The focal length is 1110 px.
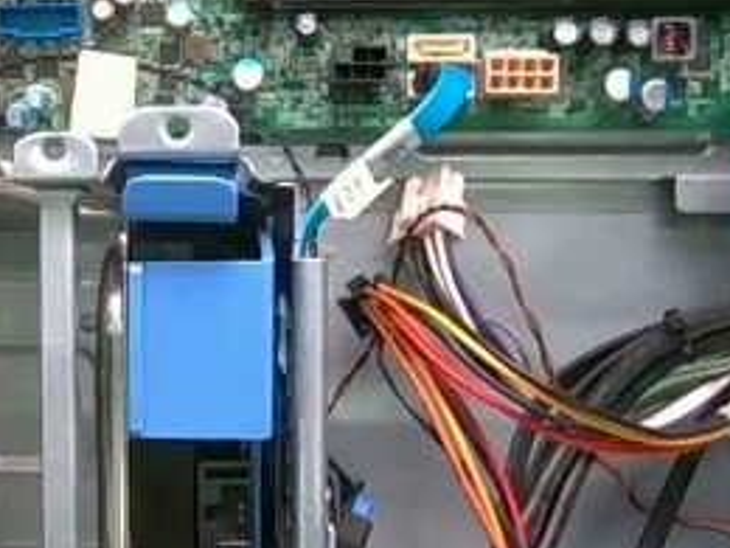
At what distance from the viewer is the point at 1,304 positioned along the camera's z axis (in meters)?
0.311

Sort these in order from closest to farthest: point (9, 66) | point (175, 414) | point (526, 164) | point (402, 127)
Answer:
point (175, 414)
point (402, 127)
point (9, 66)
point (526, 164)

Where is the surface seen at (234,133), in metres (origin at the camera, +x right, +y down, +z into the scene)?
(-0.019, -0.020, 0.161)

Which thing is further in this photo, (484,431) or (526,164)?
(526,164)

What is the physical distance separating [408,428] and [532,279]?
5.5cm

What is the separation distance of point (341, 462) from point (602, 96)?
124 millimetres

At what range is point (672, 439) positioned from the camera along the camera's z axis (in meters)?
0.261

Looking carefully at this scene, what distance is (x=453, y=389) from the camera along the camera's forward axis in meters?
0.265

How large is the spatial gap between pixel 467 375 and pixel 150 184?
0.120 metres

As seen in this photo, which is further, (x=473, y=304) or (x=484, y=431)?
(x=473, y=304)

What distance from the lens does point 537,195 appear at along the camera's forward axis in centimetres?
32.5

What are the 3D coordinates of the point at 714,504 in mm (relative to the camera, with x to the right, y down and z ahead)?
(99, 67, 338)

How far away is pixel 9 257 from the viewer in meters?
0.311

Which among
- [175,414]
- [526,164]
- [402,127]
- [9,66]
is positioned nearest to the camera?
[175,414]

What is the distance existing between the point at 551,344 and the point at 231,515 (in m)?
0.175

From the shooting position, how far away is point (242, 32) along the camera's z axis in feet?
0.992

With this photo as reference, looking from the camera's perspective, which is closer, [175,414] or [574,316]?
[175,414]

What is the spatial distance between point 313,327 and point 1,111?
0.159m

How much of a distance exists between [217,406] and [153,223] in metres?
0.029

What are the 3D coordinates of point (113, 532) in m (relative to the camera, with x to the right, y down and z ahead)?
(-0.039, 0.040, 0.167)

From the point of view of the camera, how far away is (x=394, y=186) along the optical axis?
0.319 metres

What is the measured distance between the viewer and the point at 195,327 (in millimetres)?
163

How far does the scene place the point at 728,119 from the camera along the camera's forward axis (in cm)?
32.2
